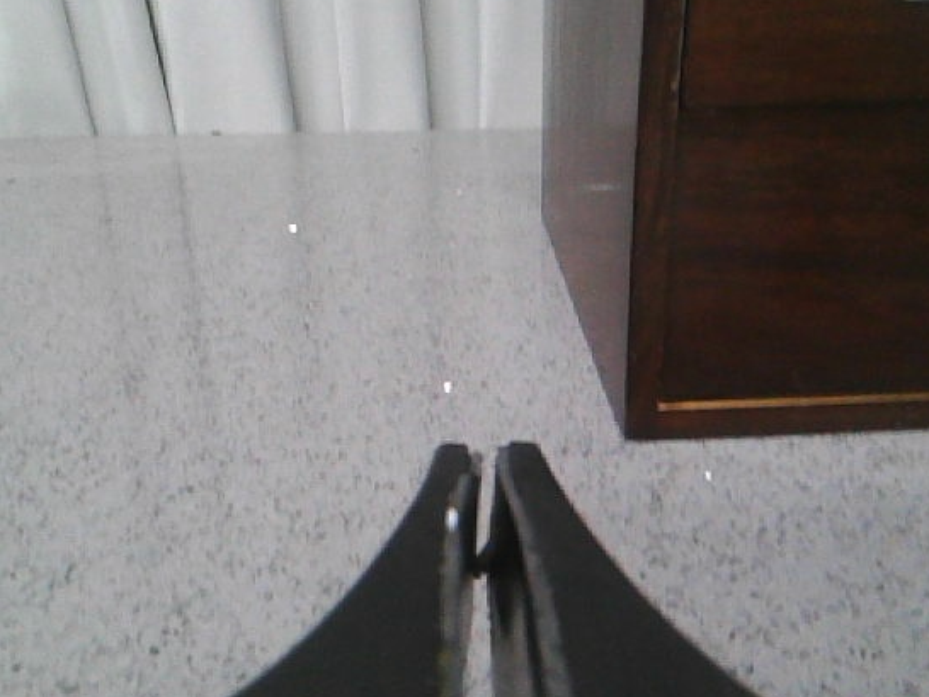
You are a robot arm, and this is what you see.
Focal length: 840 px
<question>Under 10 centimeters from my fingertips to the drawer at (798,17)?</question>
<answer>no</answer>
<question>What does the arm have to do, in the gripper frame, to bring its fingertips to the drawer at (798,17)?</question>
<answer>right by 9.4 centimeters, up by 5.3 centimeters, forward by 15.9 centimeters</answer>
